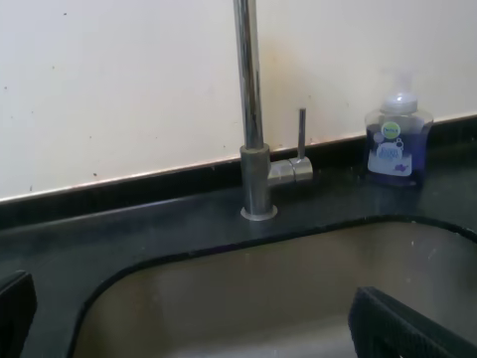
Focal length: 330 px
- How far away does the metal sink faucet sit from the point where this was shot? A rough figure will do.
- around 17 in
